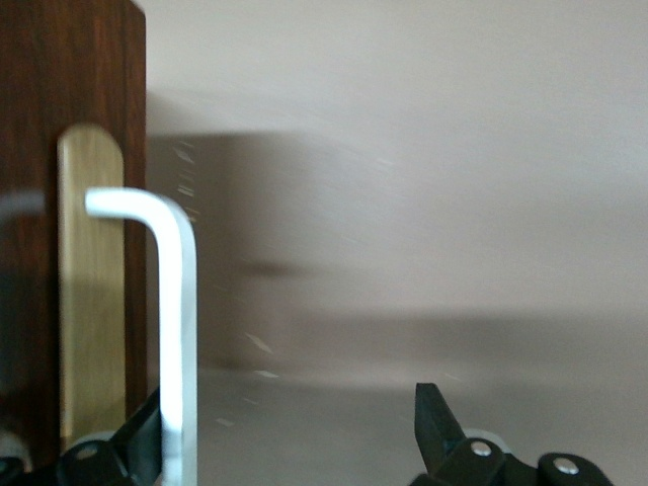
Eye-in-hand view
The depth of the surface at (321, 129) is 26.5 cm.
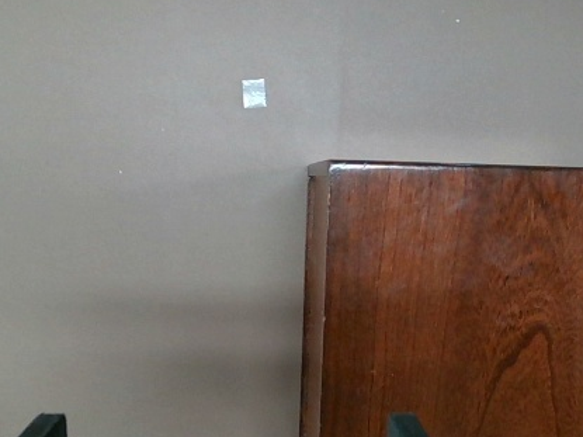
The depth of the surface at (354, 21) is 58.0 cm.
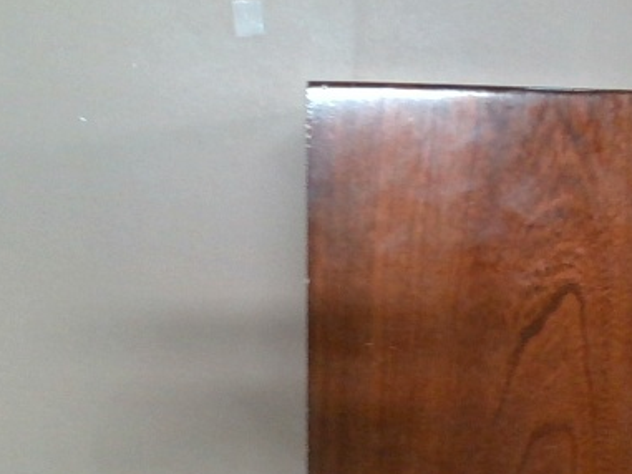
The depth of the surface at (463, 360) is 37.8 cm.
